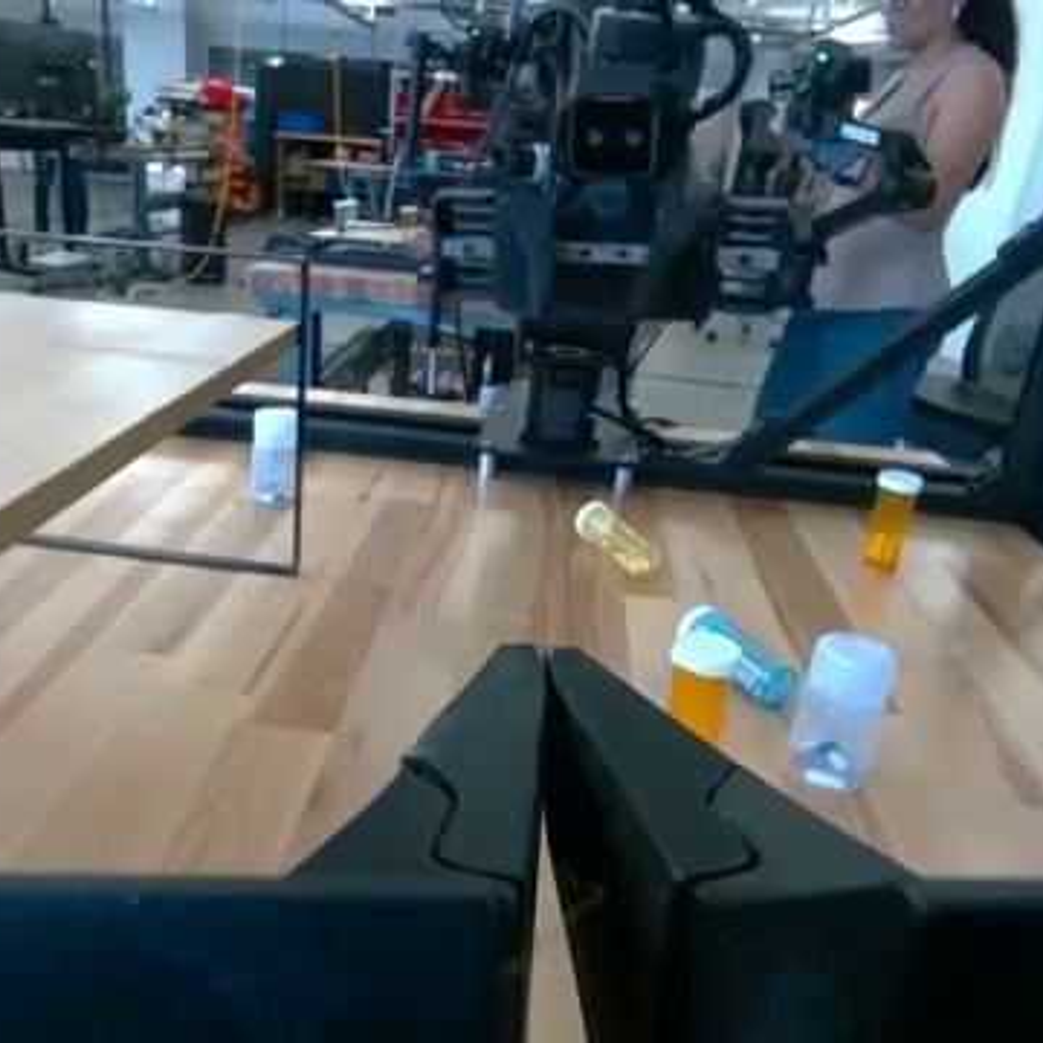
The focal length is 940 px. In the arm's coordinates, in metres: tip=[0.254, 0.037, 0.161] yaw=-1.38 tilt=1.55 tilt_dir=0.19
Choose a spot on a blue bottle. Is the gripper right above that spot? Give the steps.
Blue bottle: pixel (763, 676)
Where the gripper would land: below the picture
Error right in the picture ≈ 0.144 m
Error up in the picture ≈ 0.304 m
Picture right, in the arm's axes = (cos(yaw), sin(yaw)) = (cos(-1.38), sin(-1.38)) = (0.190, -0.982)
Picture up, in the arm's axes = (-sin(yaw), cos(yaw)) = (0.982, 0.190)
Move = error right × picture right + error up × picture up = 0.144 × (0.190, -0.982) + 0.304 × (0.982, 0.190) = (0.326, -0.084) m
Target = tip + move = (0.254, 0.037) + (0.326, -0.084) = (0.580, -0.047) m
Length of the move = √(0.326² + (-0.084)²) = 0.337 m
Lined up (within 0.02 m)? 0.337 ≥ 0.02, so no
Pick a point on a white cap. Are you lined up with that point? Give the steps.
White cap: pixel (853, 662)
Where the gripper would land: below the picture
Error right in the picture ≈ 0.152 m
Error up in the picture ≈ 0.237 m
Picture right, in the arm's axes = (cos(yaw), sin(yaw)) = (cos(-1.38), sin(-1.38)) = (0.190, -0.982)
Picture up, in the arm's axes = (-sin(yaw), cos(yaw)) = (0.982, 0.190)
Move = error right × picture right + error up × picture up = 0.152 × (0.190, -0.982) + 0.237 × (0.982, 0.190) = (0.262, -0.104) m
Target = tip + move = (0.254, 0.037) + (0.262, -0.104) = (0.516, -0.067) m
Length of the move = √(0.262² + (-0.104)²) = 0.282 m
Lined up (within 0.02 m)? 0.282 ≥ 0.02, so no
